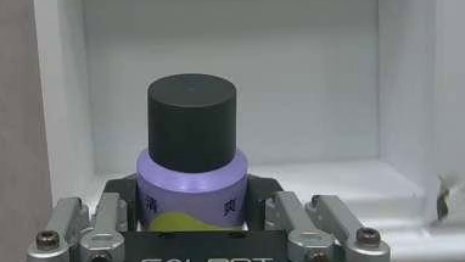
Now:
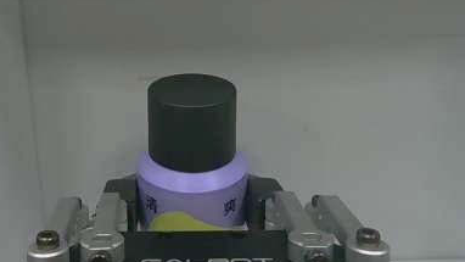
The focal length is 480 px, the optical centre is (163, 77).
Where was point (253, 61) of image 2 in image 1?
[197, 1]
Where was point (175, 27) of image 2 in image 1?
out of view
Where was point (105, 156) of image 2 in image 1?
[117, 56]
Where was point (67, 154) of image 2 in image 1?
[96, 55]
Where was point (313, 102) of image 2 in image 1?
[230, 24]
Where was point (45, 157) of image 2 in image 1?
[84, 57]
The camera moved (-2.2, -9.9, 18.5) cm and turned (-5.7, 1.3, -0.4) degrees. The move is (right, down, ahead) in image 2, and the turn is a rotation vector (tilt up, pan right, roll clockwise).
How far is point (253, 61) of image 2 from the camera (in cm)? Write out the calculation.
Same point in image 1: (197, 1)
Lens distortion: small
Without the rotation = (197, 1) rotated by (5.7, -1.3, 0.4) degrees = (187, -49)
Disparity in y = -49 − 61 = -110 px
Pixels from centre = -49 − 77 = -126 px
Depth = (focal length × move down − pixels from centre × move ahead) ÷ disparity = (480 × (-9.9) − (-126) × 18.5) ÷ (-110) = (-4752 − (-2331)) ÷ (-110) = -2421 ÷ (-110) = 22.0 cm
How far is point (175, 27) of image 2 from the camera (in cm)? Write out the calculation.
Same point in image 1: out of view, so can't triangulate
Depth ≈ 21.9 cm
